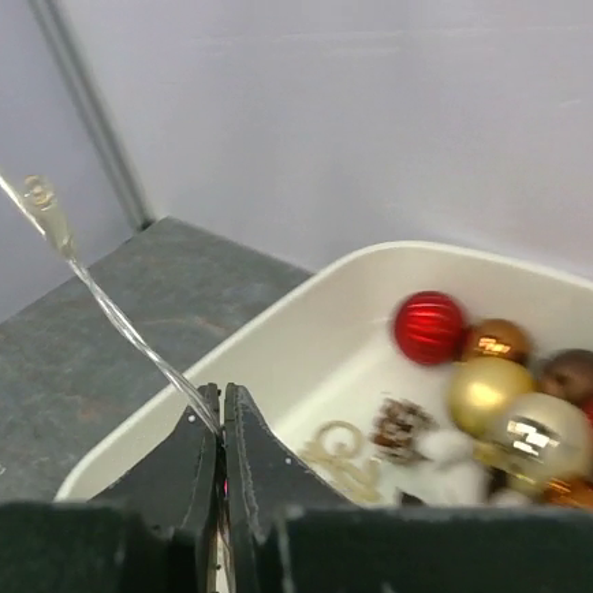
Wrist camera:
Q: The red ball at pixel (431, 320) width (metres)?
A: 0.048m
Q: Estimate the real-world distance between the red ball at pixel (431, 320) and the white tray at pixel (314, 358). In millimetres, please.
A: 95mm
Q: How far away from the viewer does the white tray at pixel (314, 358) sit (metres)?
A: 0.477m
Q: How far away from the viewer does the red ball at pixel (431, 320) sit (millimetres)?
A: 435mm
